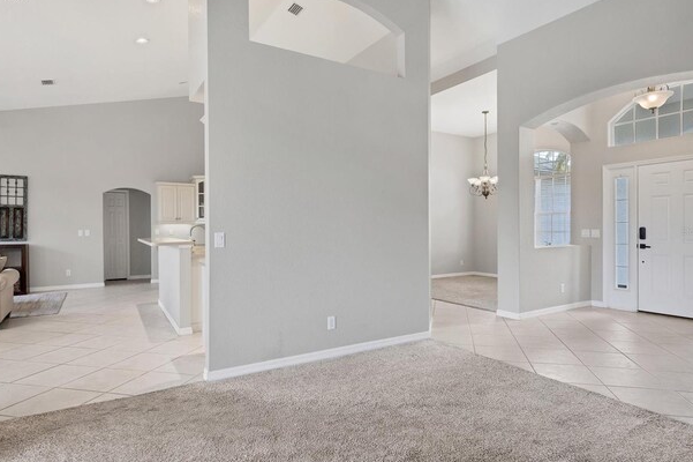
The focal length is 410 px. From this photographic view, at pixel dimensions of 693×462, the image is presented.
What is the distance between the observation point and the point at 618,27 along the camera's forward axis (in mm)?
4064

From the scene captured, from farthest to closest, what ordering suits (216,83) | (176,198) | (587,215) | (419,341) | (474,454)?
(176,198)
(587,215)
(419,341)
(216,83)
(474,454)

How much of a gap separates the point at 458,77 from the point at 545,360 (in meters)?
4.46

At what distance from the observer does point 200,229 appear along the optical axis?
8.39m

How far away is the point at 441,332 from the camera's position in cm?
470

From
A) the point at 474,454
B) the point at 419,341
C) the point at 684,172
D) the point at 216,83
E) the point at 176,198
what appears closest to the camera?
the point at 474,454

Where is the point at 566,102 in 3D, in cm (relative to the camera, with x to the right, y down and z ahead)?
(249, -145, 460)

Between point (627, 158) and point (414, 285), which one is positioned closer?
point (414, 285)

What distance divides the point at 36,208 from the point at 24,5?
4.60 metres

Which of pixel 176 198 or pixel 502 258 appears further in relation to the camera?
pixel 176 198

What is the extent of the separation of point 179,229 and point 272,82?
685 cm

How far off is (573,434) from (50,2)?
633 centimetres

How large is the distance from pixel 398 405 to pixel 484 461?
0.76 metres

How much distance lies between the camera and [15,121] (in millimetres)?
7791

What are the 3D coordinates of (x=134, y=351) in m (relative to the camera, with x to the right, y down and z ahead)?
(-2.09, 1.19, 4.09)

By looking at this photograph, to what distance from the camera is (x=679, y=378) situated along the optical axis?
3.23 meters

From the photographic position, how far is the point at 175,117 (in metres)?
9.17

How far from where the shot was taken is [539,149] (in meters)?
7.93

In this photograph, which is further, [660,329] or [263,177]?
[660,329]

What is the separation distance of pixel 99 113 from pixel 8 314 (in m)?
4.57

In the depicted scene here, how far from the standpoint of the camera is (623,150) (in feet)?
18.9

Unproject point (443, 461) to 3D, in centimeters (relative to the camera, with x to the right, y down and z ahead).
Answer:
(49, 117, 209)

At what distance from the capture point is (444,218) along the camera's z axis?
9857mm
